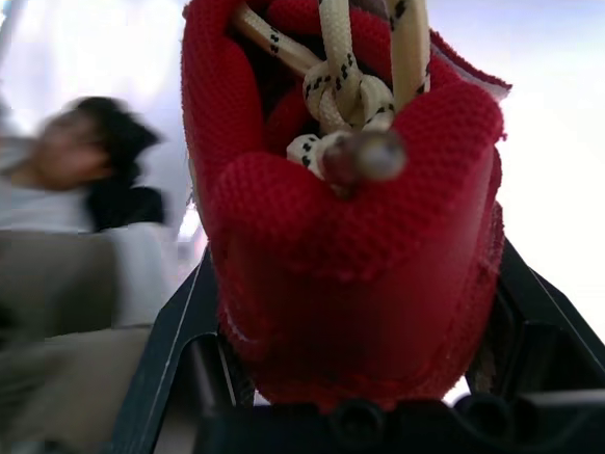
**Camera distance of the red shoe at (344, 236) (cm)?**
5.5 cm

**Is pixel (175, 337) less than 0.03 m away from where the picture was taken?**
No

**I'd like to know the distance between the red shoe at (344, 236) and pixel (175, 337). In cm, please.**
3.4 cm

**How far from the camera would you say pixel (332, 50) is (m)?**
0.071 m

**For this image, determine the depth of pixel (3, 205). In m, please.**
0.873 m

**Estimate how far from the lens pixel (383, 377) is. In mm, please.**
62 mm

